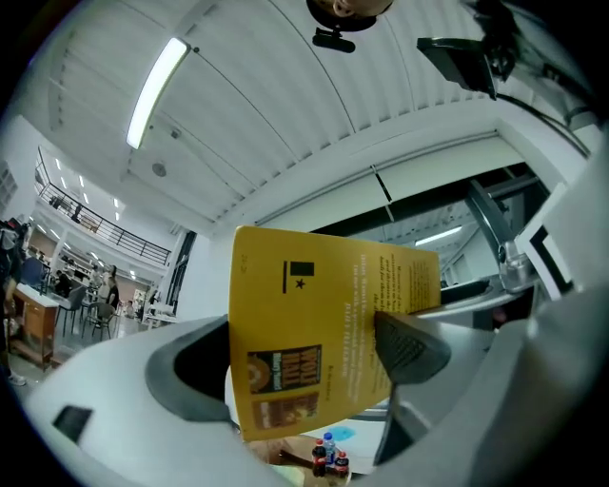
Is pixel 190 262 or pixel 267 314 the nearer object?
pixel 267 314

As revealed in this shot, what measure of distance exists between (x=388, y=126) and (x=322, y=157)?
2.541 feet

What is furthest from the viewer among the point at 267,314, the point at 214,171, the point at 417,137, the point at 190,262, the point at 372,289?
the point at 190,262

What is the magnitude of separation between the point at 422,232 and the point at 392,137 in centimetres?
275.1

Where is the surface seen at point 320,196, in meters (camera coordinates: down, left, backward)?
(-0.564, -0.189, -1.570)

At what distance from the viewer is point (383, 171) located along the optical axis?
1.227 metres

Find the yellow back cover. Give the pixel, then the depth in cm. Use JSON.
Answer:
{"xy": [314, 324], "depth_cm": 8.3}

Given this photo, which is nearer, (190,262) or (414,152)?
(414,152)

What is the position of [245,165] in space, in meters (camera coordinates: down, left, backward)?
(-0.978, 0.713, -1.543)

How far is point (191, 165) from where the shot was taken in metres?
1.403

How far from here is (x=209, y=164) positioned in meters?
1.435

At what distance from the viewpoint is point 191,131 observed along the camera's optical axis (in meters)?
1.037

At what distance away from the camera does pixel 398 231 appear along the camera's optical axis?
9.424 feet

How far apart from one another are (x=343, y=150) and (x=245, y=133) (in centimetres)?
103.5

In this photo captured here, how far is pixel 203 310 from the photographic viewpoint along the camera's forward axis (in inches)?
65.50

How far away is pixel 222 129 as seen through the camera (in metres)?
1.109

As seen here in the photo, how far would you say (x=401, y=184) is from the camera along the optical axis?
3.508ft

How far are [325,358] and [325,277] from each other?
0.181 ft
